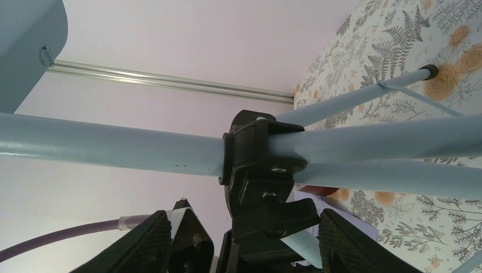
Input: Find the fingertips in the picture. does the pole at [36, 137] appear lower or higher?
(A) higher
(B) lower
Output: A
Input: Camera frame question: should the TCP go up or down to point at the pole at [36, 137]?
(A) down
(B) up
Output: B
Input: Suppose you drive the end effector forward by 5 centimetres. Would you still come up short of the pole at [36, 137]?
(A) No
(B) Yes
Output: A
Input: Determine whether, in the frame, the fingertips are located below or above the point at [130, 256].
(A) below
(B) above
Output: B
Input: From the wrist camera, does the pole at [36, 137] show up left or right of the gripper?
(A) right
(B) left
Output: B
